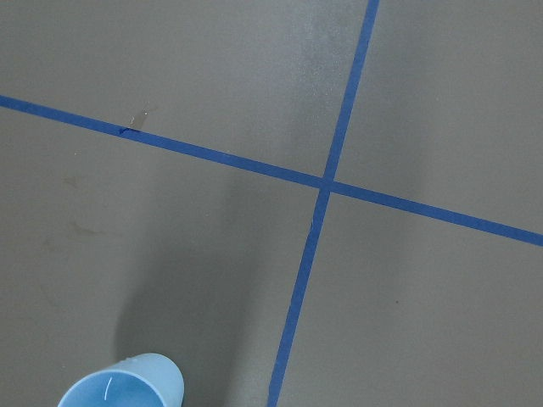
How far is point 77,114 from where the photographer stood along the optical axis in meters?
0.361

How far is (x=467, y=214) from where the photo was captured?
353 millimetres

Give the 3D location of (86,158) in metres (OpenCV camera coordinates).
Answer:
(-0.168, -0.039, 0.356)

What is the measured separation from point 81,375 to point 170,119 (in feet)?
0.777

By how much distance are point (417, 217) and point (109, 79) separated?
31.1 centimetres

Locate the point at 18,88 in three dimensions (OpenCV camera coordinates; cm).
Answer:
(-23.6, -10.6, 36.3)

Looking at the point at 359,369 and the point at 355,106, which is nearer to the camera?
the point at 359,369

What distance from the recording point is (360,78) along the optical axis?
1.204 feet

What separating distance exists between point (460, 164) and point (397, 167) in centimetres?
5.8

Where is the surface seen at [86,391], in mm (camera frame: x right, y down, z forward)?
(-130, 133, 273)

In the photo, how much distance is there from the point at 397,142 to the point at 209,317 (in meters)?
0.231

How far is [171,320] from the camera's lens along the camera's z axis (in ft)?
1.117

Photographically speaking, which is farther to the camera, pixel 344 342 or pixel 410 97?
pixel 410 97

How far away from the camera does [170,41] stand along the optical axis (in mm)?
370

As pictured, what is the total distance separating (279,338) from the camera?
0.339 meters

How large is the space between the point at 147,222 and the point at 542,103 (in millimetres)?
382

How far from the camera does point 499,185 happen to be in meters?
0.356

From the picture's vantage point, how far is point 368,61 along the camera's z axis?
369 mm

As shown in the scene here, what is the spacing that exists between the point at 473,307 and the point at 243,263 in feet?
0.676

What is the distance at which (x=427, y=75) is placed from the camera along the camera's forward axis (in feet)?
1.206
